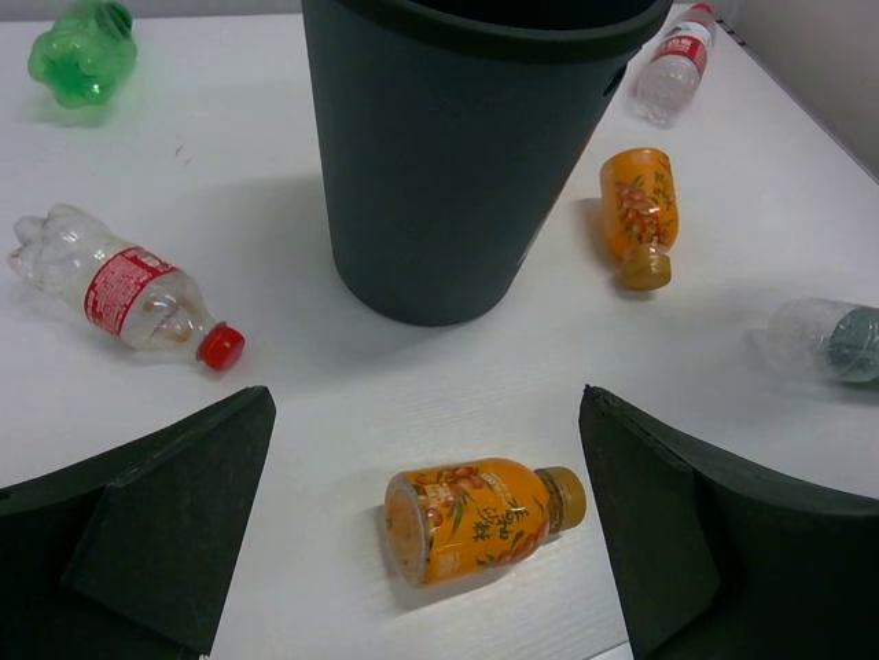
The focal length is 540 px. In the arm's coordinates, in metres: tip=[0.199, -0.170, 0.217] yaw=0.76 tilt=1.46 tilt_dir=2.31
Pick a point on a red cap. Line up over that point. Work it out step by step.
Red cap: pixel (221, 349)
Spot straight below the gripper: (375, 557)
Offset right in the picture ~ -0.111 m
Offset up in the picture ~ 0.123 m
Picture right, in the arm's axes = (cos(yaw), sin(yaw)) = (cos(0.76), sin(0.76)) = (0.725, 0.689)
Picture up, in the arm's axes = (-sin(yaw), cos(yaw)) = (-0.689, 0.725)
Move = offset right * picture right + offset up * picture up = -0.111 * (0.725, 0.689) + 0.123 * (-0.689, 0.725) = (-0.165, 0.013) m
Target = tip + move = (0.199, -0.170) + (-0.165, 0.013) = (0.034, -0.157) m
Length of the move = sqrt((-0.165)**2 + 0.013**2) = 0.166 m
Lined up already (within 0.02 m)? 0.166 >= 0.02, so no
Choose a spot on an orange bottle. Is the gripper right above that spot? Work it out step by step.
Orange bottle: pixel (464, 519)
Spot straight below the gripper: (375, 557)
Offset right in the picture ~ 0.044 m
Offset up in the picture ~ 0.010 m
Picture right, in the arm's axes = (cos(yaw), sin(yaw)) = (cos(0.76), sin(0.76)) = (0.725, 0.689)
Picture up, in the arm's axes = (-sin(yaw), cos(yaw)) = (-0.689, 0.725)
Move = offset right * picture right + offset up * picture up = 0.044 * (0.725, 0.689) + 0.010 * (-0.689, 0.725) = (0.025, 0.038) m
Target = tip + move = (0.199, -0.170) + (0.025, 0.038) = (0.224, -0.132) m
Length of the move = sqrt(0.025**2 + 0.038**2) = 0.045 m
Lined up (within 0.02 m)? 0.045 >= 0.02, so no
